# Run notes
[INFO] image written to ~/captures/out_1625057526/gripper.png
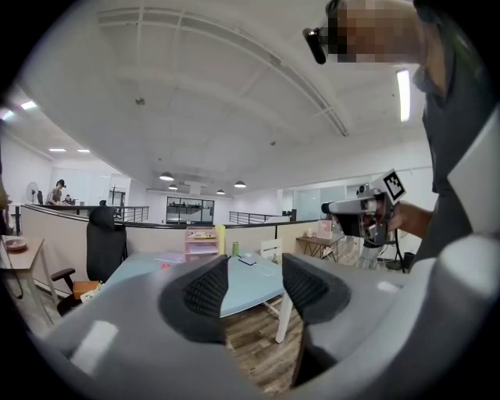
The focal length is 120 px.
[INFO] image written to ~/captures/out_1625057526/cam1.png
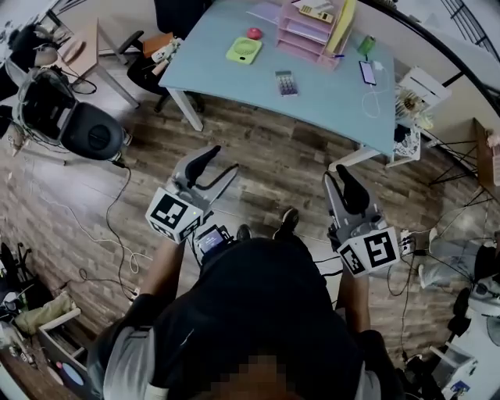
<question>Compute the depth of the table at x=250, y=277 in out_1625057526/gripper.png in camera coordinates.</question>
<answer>0.71 metres</answer>
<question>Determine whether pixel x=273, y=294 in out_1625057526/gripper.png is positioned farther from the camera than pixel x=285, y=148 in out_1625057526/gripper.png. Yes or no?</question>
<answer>No</answer>
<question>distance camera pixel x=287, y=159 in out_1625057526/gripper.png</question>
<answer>4.50 metres</answer>
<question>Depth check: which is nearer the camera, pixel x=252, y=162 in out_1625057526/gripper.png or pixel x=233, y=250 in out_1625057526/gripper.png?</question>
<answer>Pixel x=233, y=250 in out_1625057526/gripper.png</answer>
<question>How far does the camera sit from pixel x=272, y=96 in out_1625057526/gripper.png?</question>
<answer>2.09 metres</answer>
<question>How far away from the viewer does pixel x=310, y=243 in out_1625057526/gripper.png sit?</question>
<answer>1.89 metres</answer>
